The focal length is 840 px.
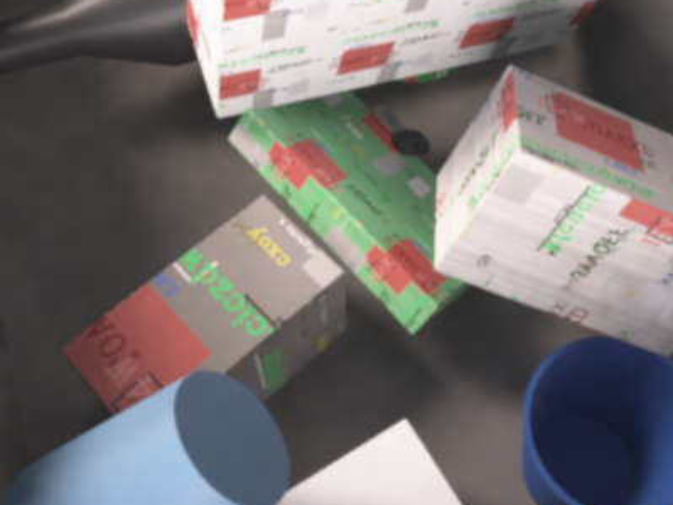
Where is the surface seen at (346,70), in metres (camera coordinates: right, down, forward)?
(0.005, -0.095, 0.434)

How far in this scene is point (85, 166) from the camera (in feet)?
1.751

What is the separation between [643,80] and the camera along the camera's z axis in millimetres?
479

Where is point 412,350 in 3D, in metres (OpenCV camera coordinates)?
(0.042, 0.054, 0.473)

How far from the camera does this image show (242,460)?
29.7 cm

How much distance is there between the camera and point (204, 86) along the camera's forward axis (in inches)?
22.13

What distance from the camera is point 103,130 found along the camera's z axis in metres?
0.546

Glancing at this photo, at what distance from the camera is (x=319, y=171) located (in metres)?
0.435

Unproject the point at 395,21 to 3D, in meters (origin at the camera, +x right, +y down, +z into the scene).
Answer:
(0.029, -0.112, 0.401)

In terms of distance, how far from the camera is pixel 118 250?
0.505 meters

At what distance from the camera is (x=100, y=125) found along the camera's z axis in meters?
0.548

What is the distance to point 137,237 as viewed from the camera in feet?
1.671
